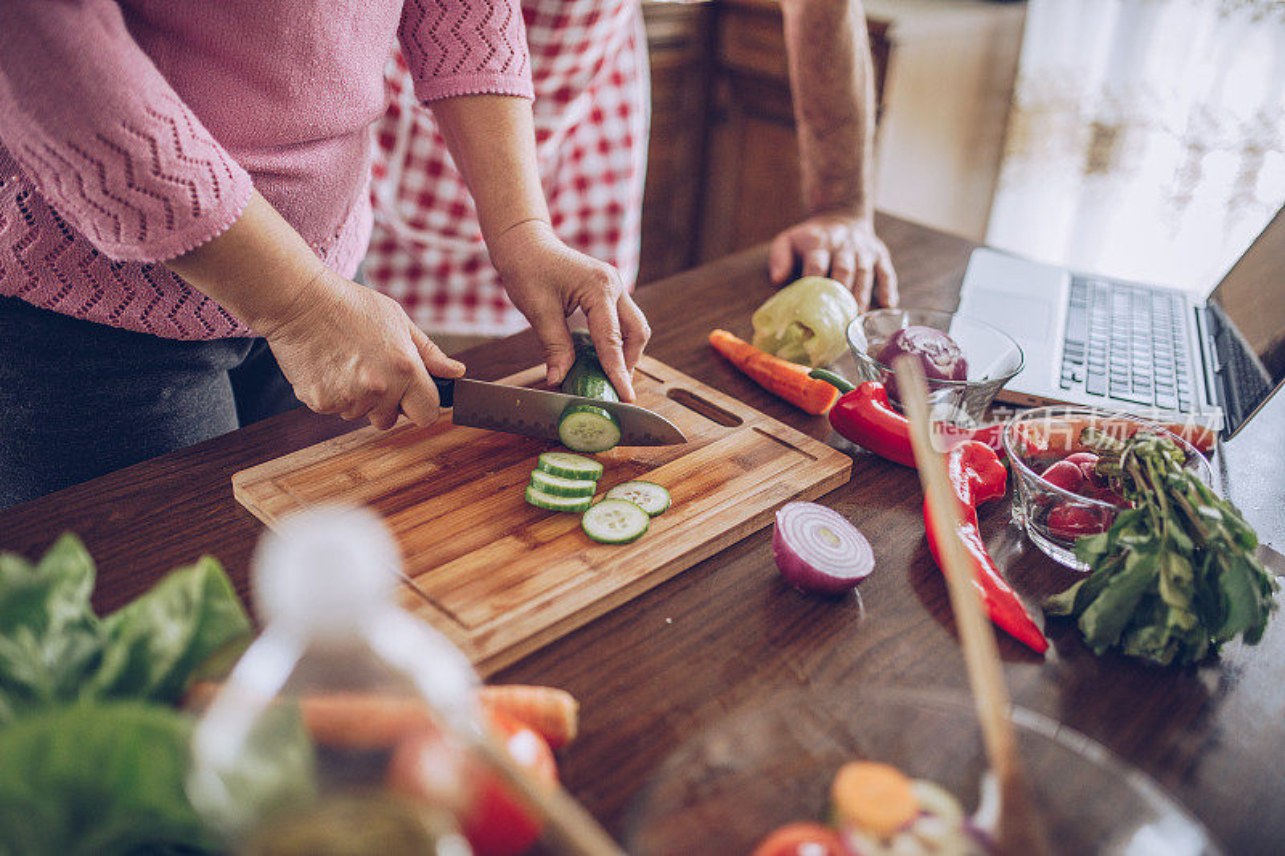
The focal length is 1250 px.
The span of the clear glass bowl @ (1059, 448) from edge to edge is 116 mm.
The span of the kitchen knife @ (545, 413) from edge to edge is 36 mm.
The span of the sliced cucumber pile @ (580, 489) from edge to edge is 88 mm.
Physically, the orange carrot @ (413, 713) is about 174 mm in length.
